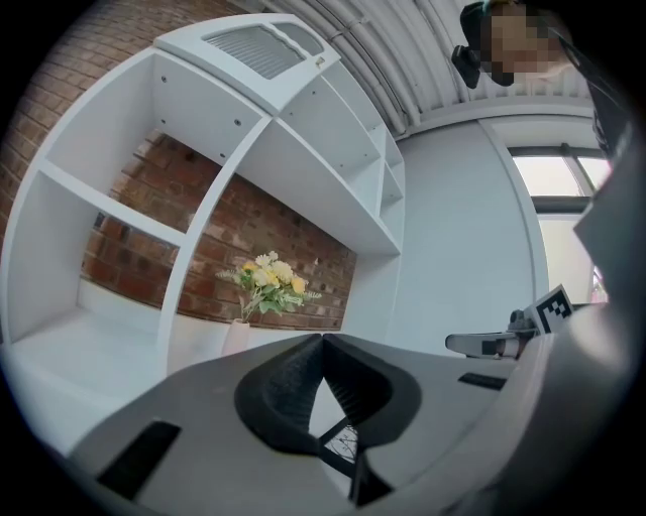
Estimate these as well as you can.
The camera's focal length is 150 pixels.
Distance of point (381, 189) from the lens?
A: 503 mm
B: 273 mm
A
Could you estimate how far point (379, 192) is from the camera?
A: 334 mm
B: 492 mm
B
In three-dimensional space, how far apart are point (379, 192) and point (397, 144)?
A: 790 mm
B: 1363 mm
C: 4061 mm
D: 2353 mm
B
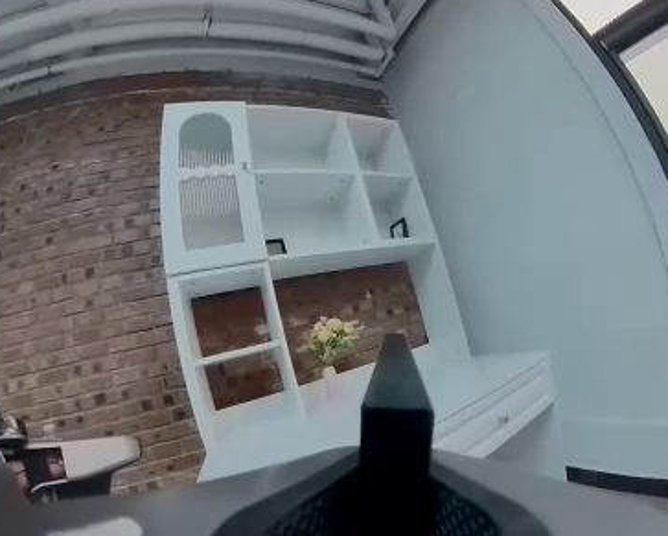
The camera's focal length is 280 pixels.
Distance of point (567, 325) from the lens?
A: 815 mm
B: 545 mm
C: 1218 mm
A
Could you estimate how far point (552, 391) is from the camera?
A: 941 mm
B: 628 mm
B
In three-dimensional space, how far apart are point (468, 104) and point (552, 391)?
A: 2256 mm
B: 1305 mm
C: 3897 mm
B
